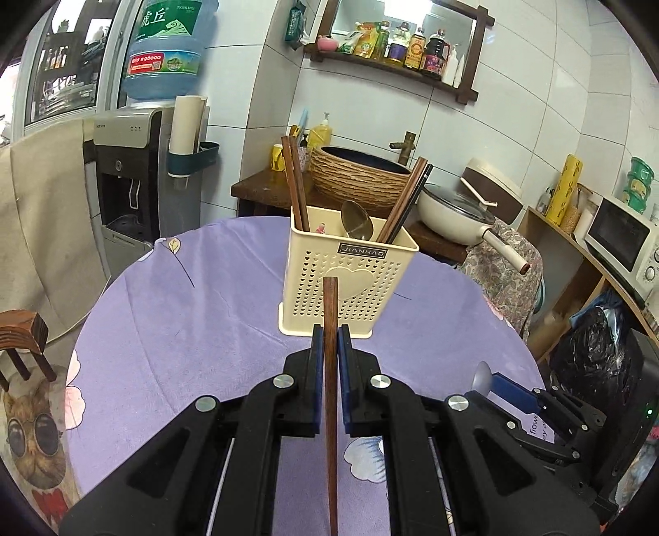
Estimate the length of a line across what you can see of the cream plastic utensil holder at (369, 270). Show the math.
Physical span ≈ 13.0 cm
Edge pixels: (286, 268), (397, 284)
Span in pixels = √((397 − 286)² + (284 − 268)²) = 112 px
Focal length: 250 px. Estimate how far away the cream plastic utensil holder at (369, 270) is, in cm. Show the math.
Distance = focal length × physical span / span in pixels = 250 × 13.0 / 112 = 29.0 cm
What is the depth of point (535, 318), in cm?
98.3
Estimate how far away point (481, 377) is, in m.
0.162
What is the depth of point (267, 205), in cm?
76.7
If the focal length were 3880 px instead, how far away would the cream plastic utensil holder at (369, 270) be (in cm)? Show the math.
Distance = focal length × physical span / span in pixels = 3880 × 13.0 / 112 = 450.4 cm
